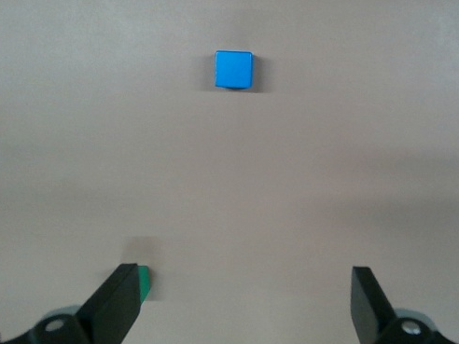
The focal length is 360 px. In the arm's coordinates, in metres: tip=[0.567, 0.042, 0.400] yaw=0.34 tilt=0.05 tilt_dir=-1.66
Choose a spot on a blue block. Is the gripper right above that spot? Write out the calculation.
Blue block: pixel (234, 65)
Spot straight below the gripper: (268, 141)
Gap right in the picture ≈ -0.043 m
Gap up in the picture ≈ 0.113 m
Picture right, in the arm's axes = (cos(yaw), sin(yaw)) = (cos(0.34), sin(0.34)) = (0.943, 0.333)
Picture up, in the arm's axes = (-sin(yaw), cos(yaw)) = (-0.333, 0.943)
Move = gap right * picture right + gap up * picture up = -0.043 * (0.943, 0.333) + 0.113 * (-0.333, 0.943) = (-0.078, 0.092) m
Target = tip + move = (0.567, 0.042) + (-0.078, 0.092) = (0.489, 0.134) m
Length of the move = sqrt((-0.078)^2 + 0.092^2) = 0.121 m
Lined up (within 0.02 m)? 0.121 >= 0.02, so no
